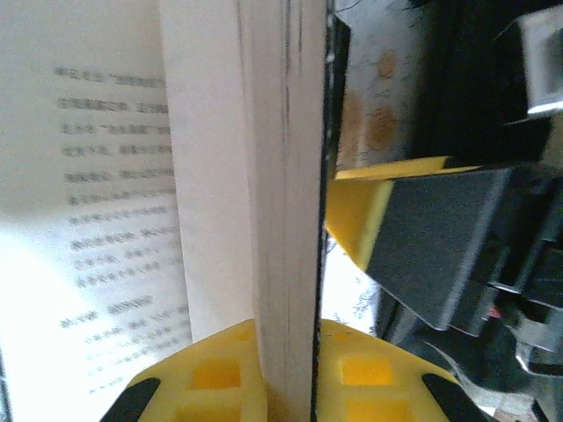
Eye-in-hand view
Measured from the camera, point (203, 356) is 72mm away.
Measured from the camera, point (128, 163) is 126mm away.
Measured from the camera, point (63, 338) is 128mm away.
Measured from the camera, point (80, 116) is 113mm away.
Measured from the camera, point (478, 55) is 218mm away.
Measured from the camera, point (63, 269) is 121mm away.
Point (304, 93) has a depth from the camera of 48mm.
